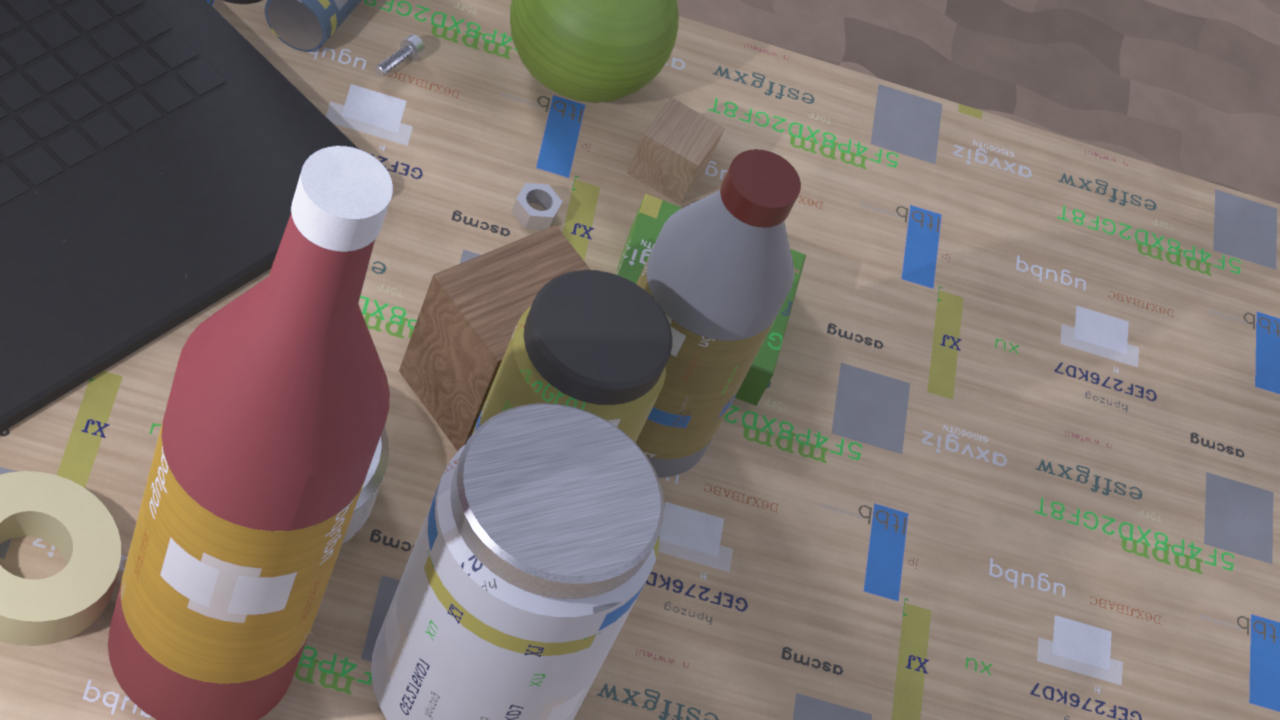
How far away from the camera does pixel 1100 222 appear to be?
1444 mm

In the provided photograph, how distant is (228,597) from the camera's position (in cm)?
106.1

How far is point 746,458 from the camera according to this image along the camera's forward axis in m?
1.296

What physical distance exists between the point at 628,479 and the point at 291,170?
11.78 inches

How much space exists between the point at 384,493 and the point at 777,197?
0.218 m

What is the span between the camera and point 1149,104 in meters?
2.452

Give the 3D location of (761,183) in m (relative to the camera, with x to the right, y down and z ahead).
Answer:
(0.049, -0.071, 1.156)

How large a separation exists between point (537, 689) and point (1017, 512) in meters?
0.306

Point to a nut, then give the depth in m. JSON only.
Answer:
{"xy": [540, 198], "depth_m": 1.347}

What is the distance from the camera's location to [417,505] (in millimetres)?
1233

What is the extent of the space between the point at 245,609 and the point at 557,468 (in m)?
0.126

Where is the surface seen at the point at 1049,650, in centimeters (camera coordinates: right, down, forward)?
(18.1, 12.9, 128.0)

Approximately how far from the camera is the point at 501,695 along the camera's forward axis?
1109 millimetres

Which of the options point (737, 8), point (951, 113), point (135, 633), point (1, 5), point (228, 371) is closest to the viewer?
point (228, 371)

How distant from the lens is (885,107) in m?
1.450

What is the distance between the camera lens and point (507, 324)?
1.212 m

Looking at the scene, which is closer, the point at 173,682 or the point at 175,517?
the point at 175,517

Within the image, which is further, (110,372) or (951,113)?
(951,113)
